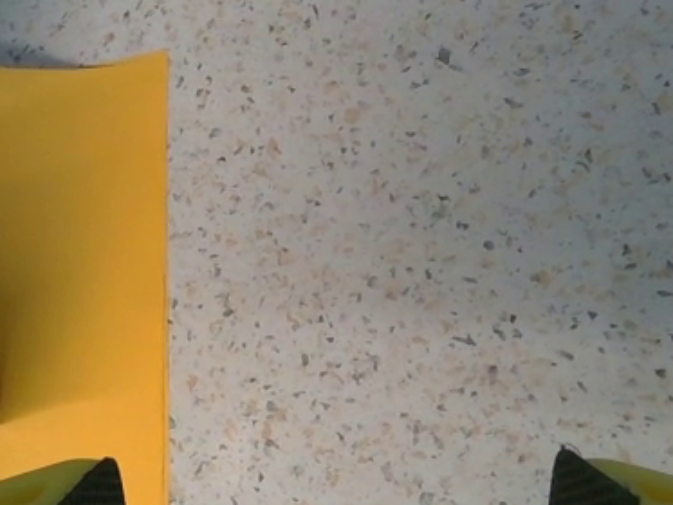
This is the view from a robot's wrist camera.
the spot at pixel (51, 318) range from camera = 220 mm
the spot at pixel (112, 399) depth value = 208 mm
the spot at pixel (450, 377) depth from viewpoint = 166 mm
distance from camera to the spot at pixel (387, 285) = 174 mm
